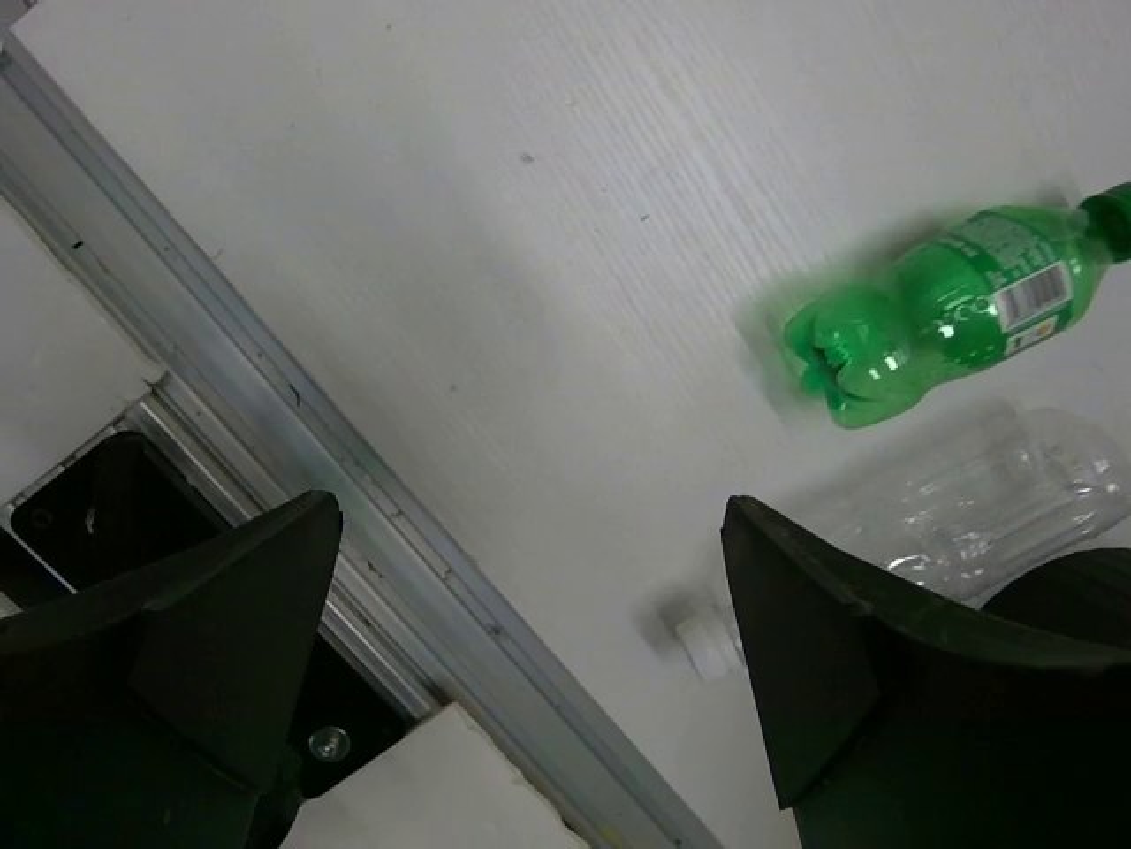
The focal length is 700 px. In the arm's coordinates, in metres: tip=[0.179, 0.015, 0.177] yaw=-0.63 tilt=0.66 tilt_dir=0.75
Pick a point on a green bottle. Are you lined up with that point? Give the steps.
Green bottle: pixel (937, 321)
Going straight down, the gripper lands at: (487, 379)
Offset right in the image ≈ 0.178 m
Offset up in the image ≈ 0.029 m
Image right, in the arm's axes = (cos(yaw), sin(yaw)) = (cos(-0.63), sin(-0.63)) = (0.808, -0.589)
Image up, in the arm's axes = (-sin(yaw), cos(yaw)) = (0.589, 0.808)
Move = offset right × image right + offset up × image up = 0.178 × (0.808, -0.589) + 0.029 × (0.589, 0.808) = (0.161, -0.081) m
Target = tip + move = (0.179, 0.015) + (0.161, -0.081) = (0.340, -0.066) m
Length of the move = √(0.161² + (-0.081)²) = 0.180 m
Lined up (within 0.02 m)? 0.180 ≥ 0.02, so no
